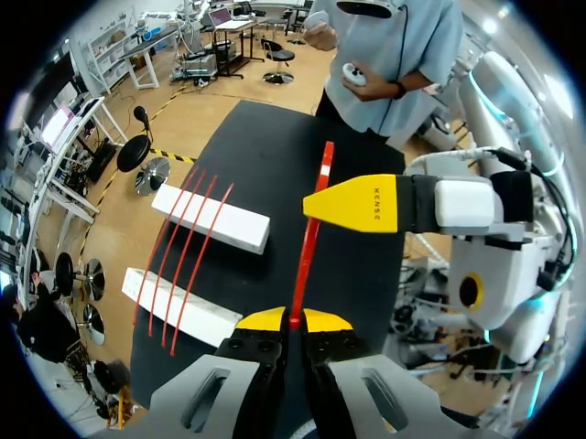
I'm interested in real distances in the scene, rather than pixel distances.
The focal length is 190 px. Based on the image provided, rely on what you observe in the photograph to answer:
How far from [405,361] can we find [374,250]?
899 millimetres

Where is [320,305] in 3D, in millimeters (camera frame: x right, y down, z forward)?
(58, 196, 451)

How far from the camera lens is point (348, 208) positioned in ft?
0.288

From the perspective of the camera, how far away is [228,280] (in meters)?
0.437

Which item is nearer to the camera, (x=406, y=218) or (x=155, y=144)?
(x=406, y=218)

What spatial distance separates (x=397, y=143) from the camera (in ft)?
5.080

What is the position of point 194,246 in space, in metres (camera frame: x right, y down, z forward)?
(-0.263, 0.052, 0.447)

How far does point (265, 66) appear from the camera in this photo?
1.963m

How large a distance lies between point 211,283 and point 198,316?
13.0cm

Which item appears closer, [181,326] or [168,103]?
[181,326]

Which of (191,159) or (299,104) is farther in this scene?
(299,104)

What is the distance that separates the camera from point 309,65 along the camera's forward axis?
6.825 ft

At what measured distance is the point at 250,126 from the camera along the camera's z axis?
0.587 m

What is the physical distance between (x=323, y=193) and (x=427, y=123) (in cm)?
246.0

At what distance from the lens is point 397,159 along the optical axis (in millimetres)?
641

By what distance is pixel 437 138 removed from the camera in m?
1.653

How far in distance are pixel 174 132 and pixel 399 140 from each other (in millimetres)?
2160
